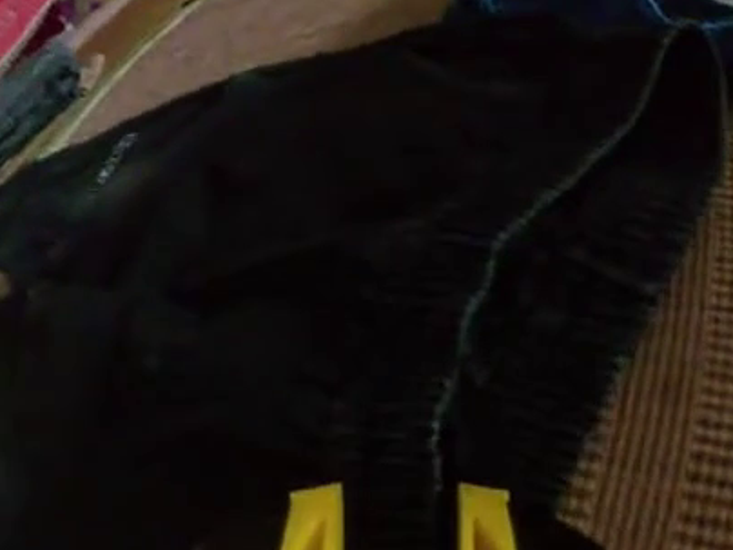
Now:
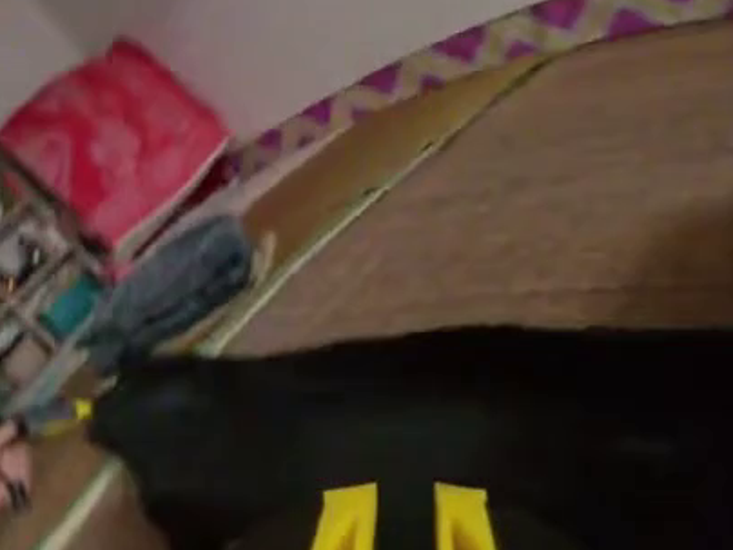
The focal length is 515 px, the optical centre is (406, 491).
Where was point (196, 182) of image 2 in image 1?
[31, 32]
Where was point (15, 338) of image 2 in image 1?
out of view
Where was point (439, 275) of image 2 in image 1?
[235, 44]
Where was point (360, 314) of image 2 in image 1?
[170, 87]
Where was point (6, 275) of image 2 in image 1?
out of view
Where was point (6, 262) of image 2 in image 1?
out of view
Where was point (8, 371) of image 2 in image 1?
out of view
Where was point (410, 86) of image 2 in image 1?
out of view
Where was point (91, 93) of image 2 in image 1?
out of view
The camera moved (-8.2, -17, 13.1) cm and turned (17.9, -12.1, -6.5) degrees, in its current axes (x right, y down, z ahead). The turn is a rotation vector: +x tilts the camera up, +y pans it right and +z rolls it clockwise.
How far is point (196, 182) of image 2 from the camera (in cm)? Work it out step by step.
Match in image 1: (31, 32)
Lens distortion: too large to triangulate
Estimated depth ≈ 248.9 cm
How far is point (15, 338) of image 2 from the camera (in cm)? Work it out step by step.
Match in image 1: out of view, so can't triangulate
Estimated depth ≈ 242.7 cm
